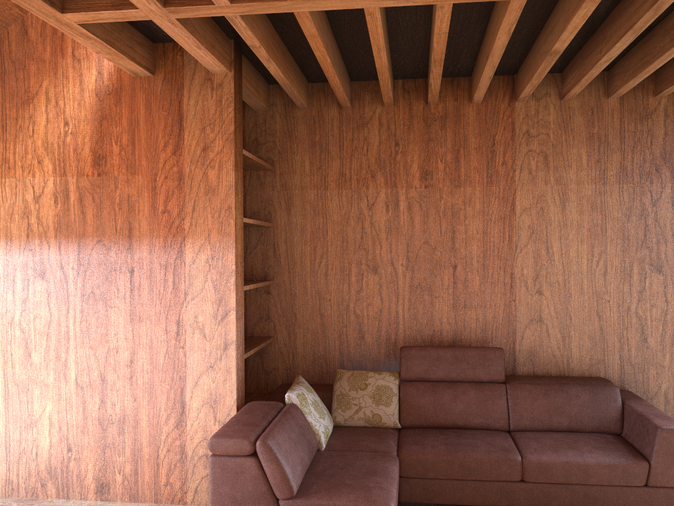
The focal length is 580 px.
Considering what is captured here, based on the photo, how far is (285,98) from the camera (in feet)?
12.8

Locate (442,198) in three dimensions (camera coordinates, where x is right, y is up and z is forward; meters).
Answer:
(0.62, 0.37, 3.78)

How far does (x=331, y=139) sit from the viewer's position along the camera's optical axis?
3.86 m

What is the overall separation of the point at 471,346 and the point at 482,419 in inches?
17.2

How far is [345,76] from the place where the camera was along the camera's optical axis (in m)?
3.55

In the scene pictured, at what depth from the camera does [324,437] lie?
10.2 ft

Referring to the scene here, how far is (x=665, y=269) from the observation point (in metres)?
3.62

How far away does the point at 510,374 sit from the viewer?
3.74 meters

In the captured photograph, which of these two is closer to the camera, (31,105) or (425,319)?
(31,105)

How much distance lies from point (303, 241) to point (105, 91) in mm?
1480

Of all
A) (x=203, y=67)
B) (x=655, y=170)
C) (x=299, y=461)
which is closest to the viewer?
(x=299, y=461)

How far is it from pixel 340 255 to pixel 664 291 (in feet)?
6.69

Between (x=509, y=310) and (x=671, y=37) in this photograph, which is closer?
(x=671, y=37)

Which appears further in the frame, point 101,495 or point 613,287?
point 613,287

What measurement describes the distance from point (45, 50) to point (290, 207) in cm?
166

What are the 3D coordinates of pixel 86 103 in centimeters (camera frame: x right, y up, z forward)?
(-141, 83, 316)

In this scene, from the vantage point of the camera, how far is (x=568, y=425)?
10.9ft

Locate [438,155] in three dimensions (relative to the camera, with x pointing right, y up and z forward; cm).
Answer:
(60, 65, 378)

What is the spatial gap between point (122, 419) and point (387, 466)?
4.76 feet

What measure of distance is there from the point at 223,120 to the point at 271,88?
933 mm

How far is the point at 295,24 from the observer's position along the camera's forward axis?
2.86m

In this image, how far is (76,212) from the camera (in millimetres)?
3175

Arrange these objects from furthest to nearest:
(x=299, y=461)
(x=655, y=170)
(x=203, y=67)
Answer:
(x=655, y=170)
(x=203, y=67)
(x=299, y=461)
